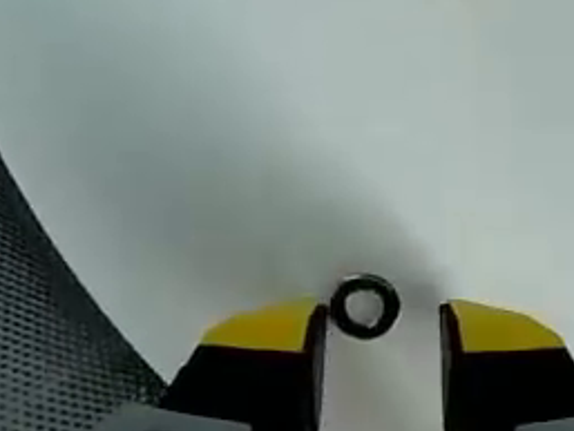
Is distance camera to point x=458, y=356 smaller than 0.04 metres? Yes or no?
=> No.
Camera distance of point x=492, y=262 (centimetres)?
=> About 13.1 centimetres from the camera.
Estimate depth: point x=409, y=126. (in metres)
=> Its depth is about 0.134 metres.
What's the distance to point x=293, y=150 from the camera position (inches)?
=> 5.5 inches or so.
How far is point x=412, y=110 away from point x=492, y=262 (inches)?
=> About 2.0 inches apart.
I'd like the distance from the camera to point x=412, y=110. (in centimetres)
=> Roughly 13.3 centimetres.
